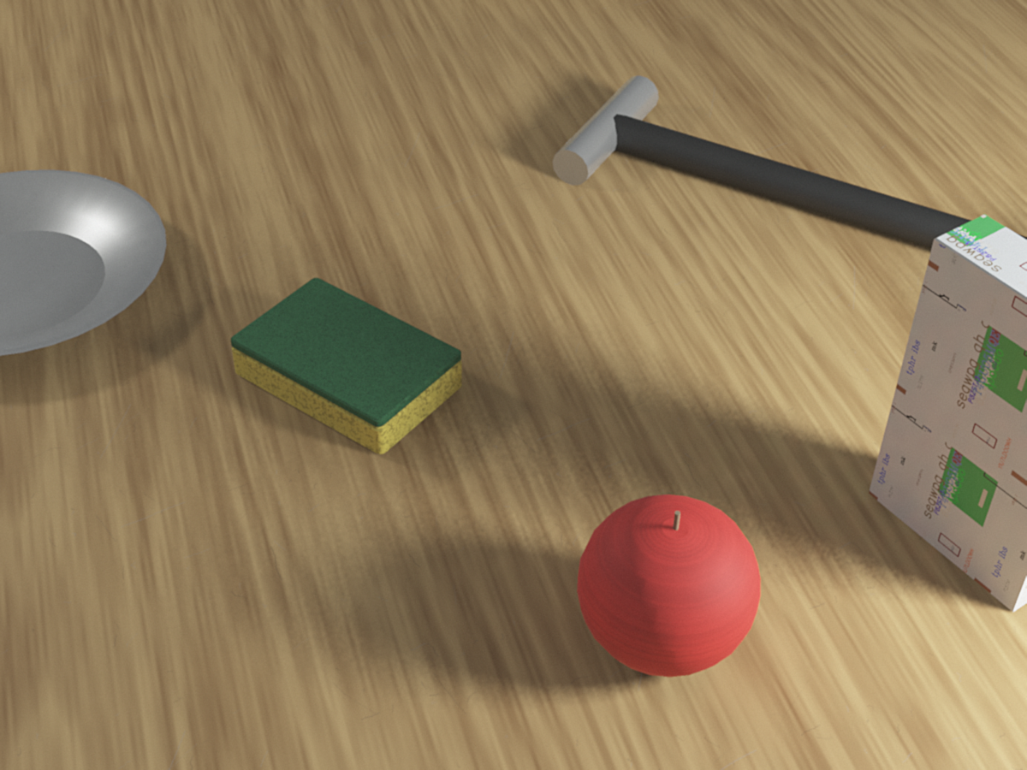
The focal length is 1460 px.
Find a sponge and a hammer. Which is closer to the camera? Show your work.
Sponge: at (347, 364), depth: about 80.2 cm
Hammer: at (739, 169), depth: about 95.9 cm
Comparison: 80.2 < 95.9
Closer to the camera: sponge
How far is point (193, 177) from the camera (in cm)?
98.0
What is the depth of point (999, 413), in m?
0.67
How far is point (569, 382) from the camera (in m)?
0.83
